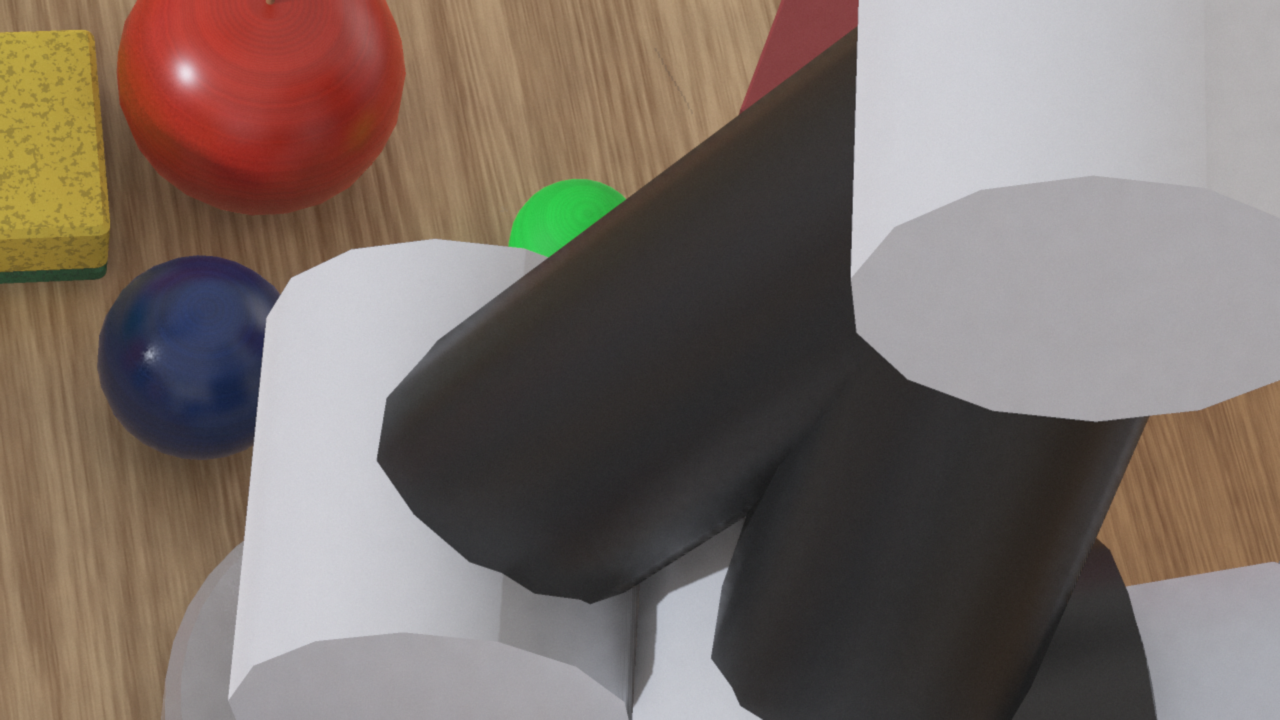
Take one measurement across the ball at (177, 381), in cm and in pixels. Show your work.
True size ≈ 5.5 cm
Endpoints: (165, 453), (200, 255)
Size in pixels = √((200 − 165)² + (453 − 255)²) = 201 px
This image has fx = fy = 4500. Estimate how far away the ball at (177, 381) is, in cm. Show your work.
Depth = focal length × true size ÷ size in pixels = 4500 × 5.5 ÷ 201 = 123.1 cm
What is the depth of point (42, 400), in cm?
126.4
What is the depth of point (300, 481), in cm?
107.5
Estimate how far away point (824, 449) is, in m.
0.972
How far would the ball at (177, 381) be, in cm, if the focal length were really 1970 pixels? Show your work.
Depth = focal length × true size ÷ size in pixels = 1970 × 5.5 ÷ 201 = 53.9 cm
